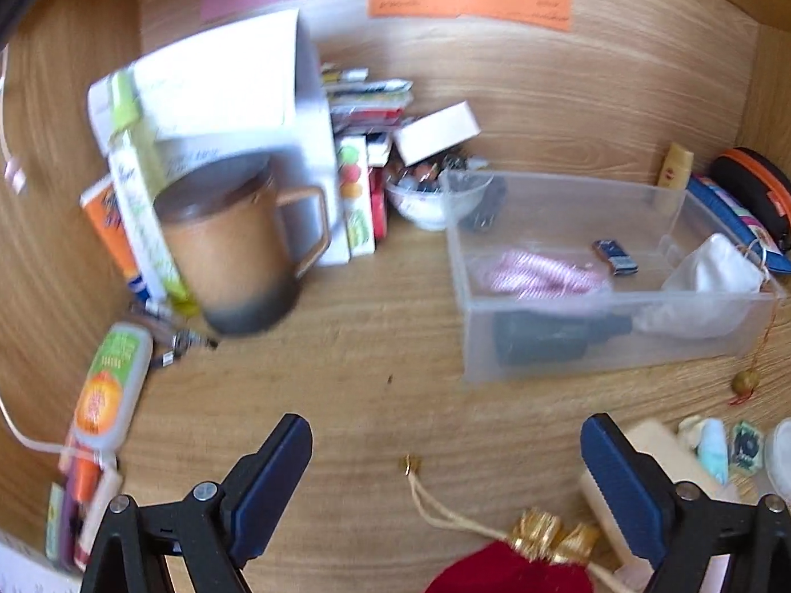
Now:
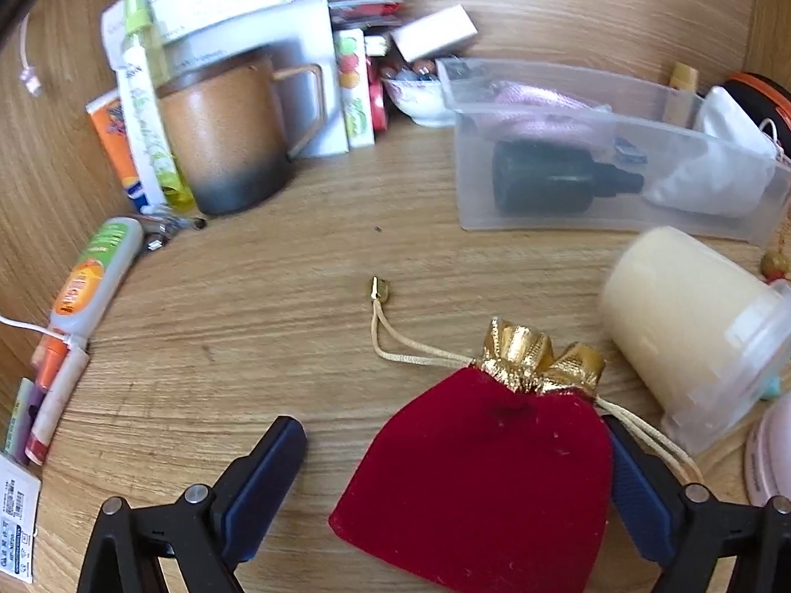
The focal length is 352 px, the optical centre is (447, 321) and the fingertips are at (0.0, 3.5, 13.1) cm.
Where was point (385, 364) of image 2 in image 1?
[413, 521]
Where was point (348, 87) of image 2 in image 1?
[350, 197]
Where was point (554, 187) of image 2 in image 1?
[551, 345]
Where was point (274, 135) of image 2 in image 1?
[280, 260]
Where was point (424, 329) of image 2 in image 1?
[439, 491]
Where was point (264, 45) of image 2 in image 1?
[265, 160]
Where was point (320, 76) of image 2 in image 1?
[323, 197]
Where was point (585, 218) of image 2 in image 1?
[578, 364]
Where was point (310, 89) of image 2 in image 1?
[314, 212]
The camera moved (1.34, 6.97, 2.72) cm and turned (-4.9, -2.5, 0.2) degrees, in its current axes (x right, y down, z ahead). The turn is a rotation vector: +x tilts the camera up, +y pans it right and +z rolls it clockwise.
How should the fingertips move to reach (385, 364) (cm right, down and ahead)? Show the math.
Same point in image 1: (413, 521)
Lens distortion: too large to triangulate
Depth ≈ 13.6 cm
Right of the camera = (x - centre x) · depth / focal length = (385 - 447) · 13.6 / 352 = -2.4 cm
Down from the camera = (y - centre y) · depth / focal length = (364 - 321) · 13.6 / 352 = 1.7 cm
Offset = (right, down, depth) - fingertips = (-2.4, 1.7, 13.6) - (0.0, 3.5, 13.1) = (-2.4, -1.8, 0.5) cm
Between the fingers? maybe
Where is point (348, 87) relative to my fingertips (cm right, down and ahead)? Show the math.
Same point in image 1: (350, 197)
Lens distortion: too large to triangulate
Depth ≈ 23.3 cm
Right of the camera ≈ -8.1 cm
Down from the camera ≈ -19.2 cm
Offset = (right, down, depth) - fingertips = (-8.1, -19.2, 23.3) - (0.0, 3.5, 13.1) = (-8.1, -22.7, 10.2) cm
Between the fingers? no
